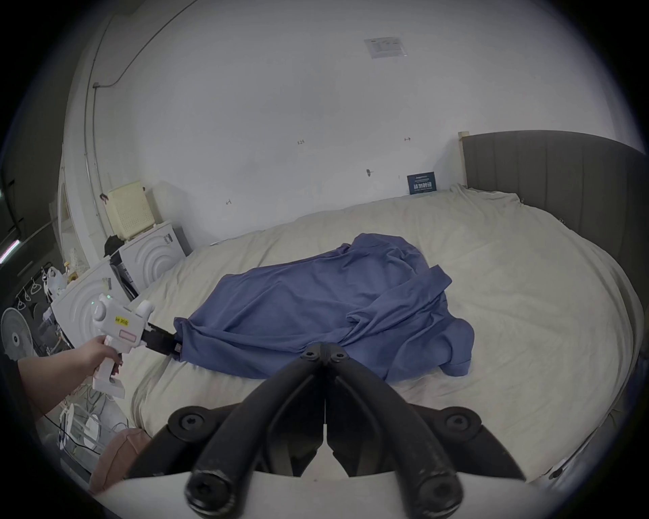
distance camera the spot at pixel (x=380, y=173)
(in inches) about 40.1 inches
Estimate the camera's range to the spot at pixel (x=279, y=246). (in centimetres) about 76.2 centimetres
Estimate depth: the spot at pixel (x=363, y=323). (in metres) about 0.275 metres
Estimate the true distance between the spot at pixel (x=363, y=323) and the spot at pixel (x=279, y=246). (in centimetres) about 56.3 centimetres
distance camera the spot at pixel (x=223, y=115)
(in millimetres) about 942 millimetres
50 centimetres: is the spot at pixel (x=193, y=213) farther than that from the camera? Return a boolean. true
